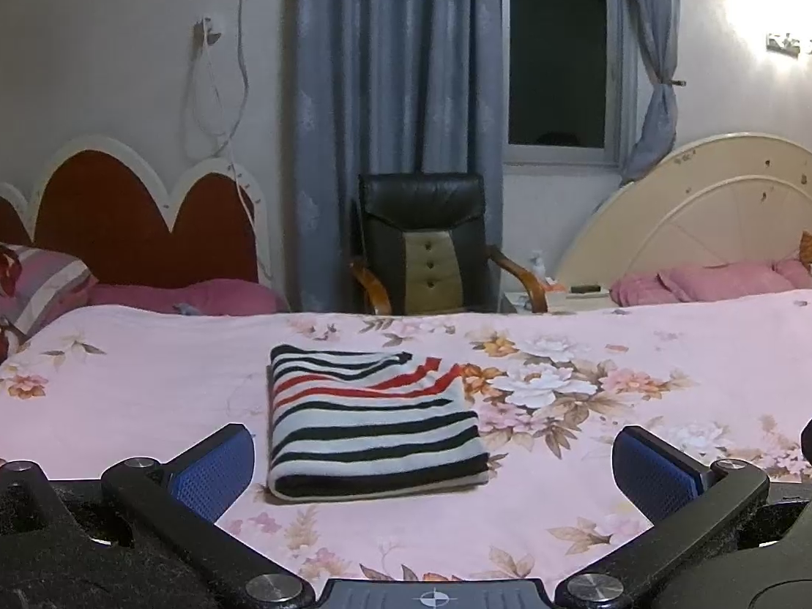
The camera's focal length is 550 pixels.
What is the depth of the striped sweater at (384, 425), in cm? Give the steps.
Physical size ≈ 21.8 cm
Edges: (271, 423), (478, 427)
Size in pixels = sqrt((478 - 271)^2 + (427 - 423)^2) = 207 px
Depth = focal length * physical size / size in pixels = 550 * 21.8 / 207 = 57.9 cm
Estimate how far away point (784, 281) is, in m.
2.087
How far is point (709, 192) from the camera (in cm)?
215.0
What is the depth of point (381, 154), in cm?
190.1
